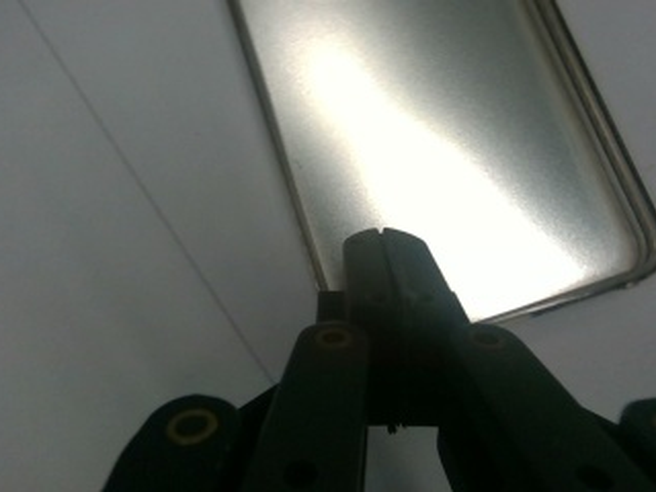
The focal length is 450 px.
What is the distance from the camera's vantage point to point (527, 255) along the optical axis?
4.23 inches

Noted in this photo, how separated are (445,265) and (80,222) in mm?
100

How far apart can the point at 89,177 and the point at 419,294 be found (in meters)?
0.101

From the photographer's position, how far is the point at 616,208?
0.106m

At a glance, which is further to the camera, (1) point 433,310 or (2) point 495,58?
(2) point 495,58

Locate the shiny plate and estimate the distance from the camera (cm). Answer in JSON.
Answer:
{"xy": [439, 134], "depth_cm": 11.6}

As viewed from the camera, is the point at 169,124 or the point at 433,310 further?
the point at 169,124

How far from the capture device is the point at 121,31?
0.134m

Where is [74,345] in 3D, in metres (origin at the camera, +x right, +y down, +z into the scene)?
(-0.068, 0.027, 0.120)

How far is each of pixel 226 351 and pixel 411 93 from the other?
0.083 metres

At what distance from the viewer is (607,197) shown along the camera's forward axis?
10.7 centimetres

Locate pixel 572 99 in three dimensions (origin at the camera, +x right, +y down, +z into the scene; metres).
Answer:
(0.063, -0.038, 0.112)

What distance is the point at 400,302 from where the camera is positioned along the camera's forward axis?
0.253 ft

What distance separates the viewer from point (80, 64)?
134 mm

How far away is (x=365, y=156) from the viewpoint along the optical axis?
0.117 metres

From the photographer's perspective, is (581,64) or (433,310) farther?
(581,64)

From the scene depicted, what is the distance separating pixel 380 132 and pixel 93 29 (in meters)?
0.094

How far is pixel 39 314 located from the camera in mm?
123
